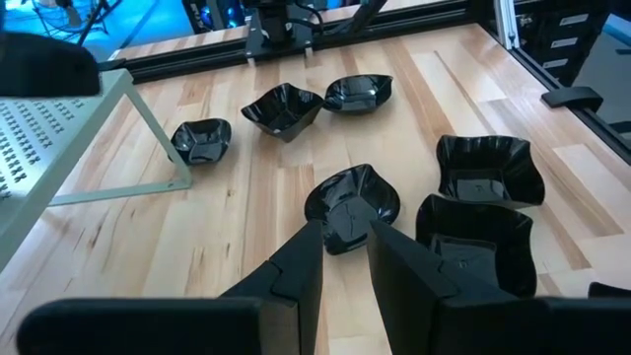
lateral gap from the gripper to the plate seen at (353,205) (mm; use signs: + is right) = 24
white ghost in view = No.
